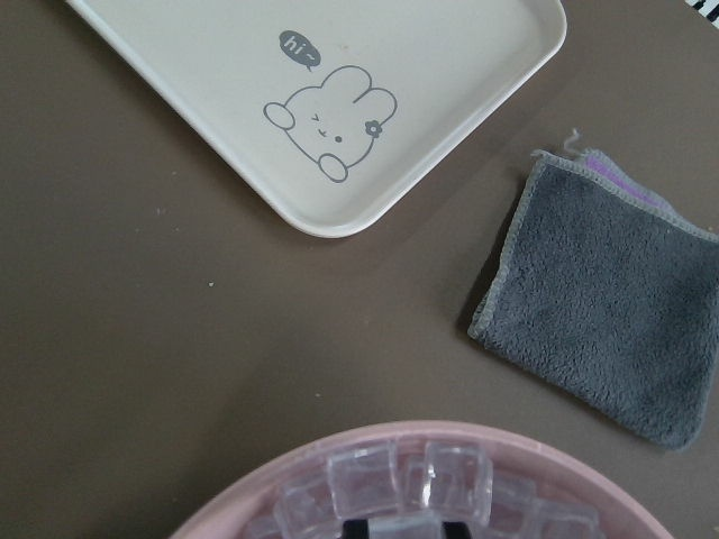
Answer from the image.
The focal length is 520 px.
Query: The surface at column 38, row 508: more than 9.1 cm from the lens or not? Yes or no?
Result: Yes
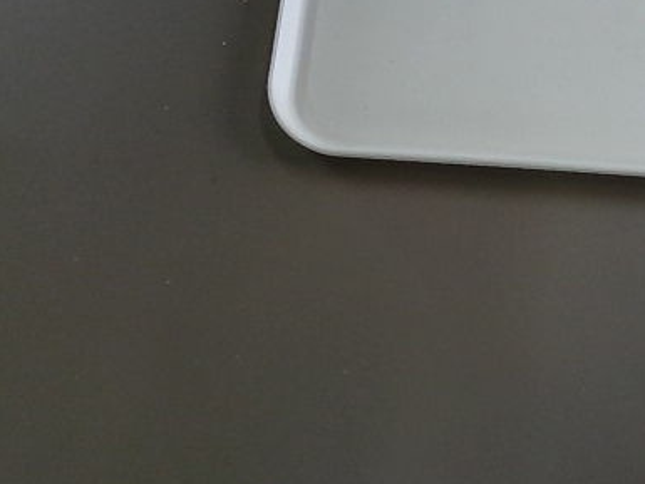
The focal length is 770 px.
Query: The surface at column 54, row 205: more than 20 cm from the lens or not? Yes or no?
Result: Yes
